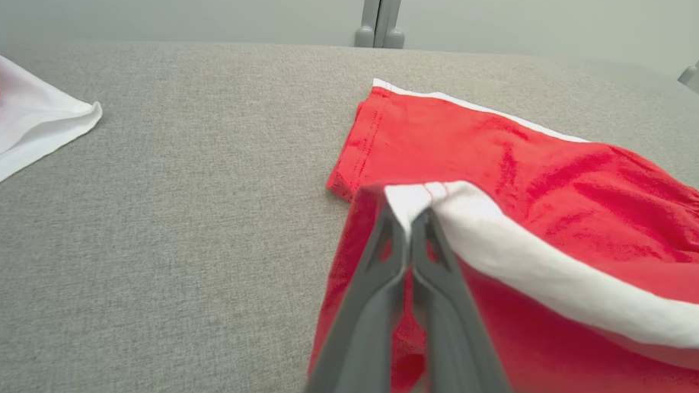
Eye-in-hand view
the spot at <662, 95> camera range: 47 centimetres.
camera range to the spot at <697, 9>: 84 centimetres.
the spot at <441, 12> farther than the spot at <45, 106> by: 49 centimetres.
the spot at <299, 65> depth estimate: 37 centimetres.
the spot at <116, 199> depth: 23 centimetres.
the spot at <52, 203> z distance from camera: 23 centimetres.
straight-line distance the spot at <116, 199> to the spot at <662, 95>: 64 centimetres.
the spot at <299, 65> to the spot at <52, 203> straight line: 23 centimetres.
